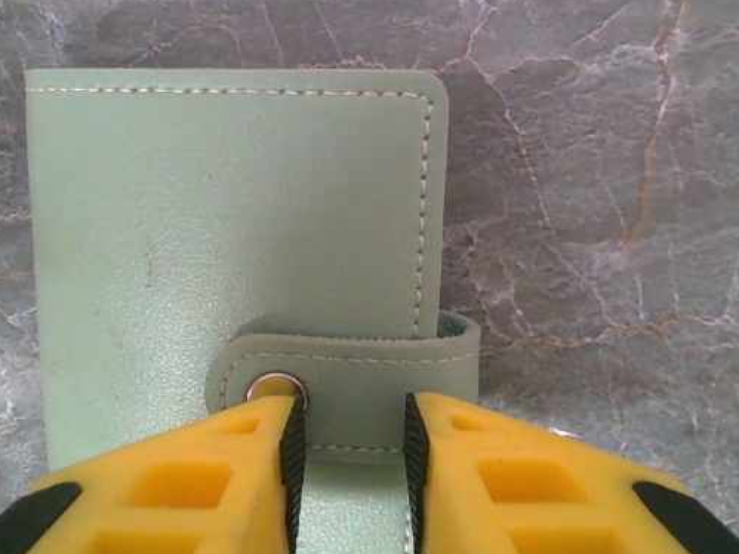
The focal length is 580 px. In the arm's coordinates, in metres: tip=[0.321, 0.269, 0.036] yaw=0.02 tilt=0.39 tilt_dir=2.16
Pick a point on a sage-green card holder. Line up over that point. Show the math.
Sage-green card holder: at (237, 221)
Where the gripper would land: (356, 418)
Offset right in the image ≈ -0.019 m
Offset up in the image ≈ 0.031 m
Image right, in the arm's axes = (cos(yaw), sin(yaw)) = (cos(0.02), sin(0.02)) = (1.000, 0.020)
Image up, in the arm's axes = (-sin(yaw), cos(yaw)) = (-0.020, 1.000)
Move = offset right × image right + offset up × image up = -0.019 × (1.000, 0.020) + 0.031 × (-0.020, 1.000) = (-0.020, 0.031) m
Goal = tip + move = (0.321, 0.269) + (-0.020, 0.031) = (0.301, 0.300) m
Length of the move = √((-0.020)² + 0.031²) = 0.037 m
Lined up already (within 0.02 m)? 0.037 ≥ 0.02, so no
